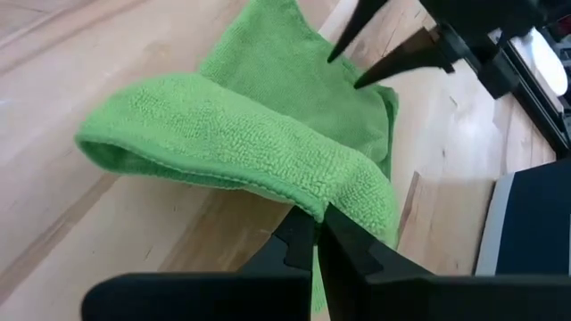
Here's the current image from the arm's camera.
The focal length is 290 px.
Q1. ok so the surface at x=162, y=28 and the surface at x=405, y=164, which one is further away from the camera in this shot
a: the surface at x=405, y=164
b: the surface at x=162, y=28
A1. a

Q2. Can you tell me whether the surface at x=496, y=143 or the surface at x=167, y=202 is closer to the camera?
a: the surface at x=167, y=202
b: the surface at x=496, y=143
A2. a

Q3. How far into the scene is the surface at x=361, y=85, counting from the camera?
a: 14 centimetres
b: 8 centimetres
c: 4 centimetres
d: 26 centimetres
A3. d

Q4. The surface at x=77, y=120 is how far from the surface at x=361, y=85?
a: 10 centimetres
b: 22 centimetres
A4. b

Q5. Please tell me the depth of the surface at x=77, y=120 as seen from the camera.
a: 8 centimetres
b: 16 centimetres
A5. b

Q6. Need depth of the surface at x=294, y=234 from the camera.
a: 4 centimetres
b: 7 centimetres
A6. b

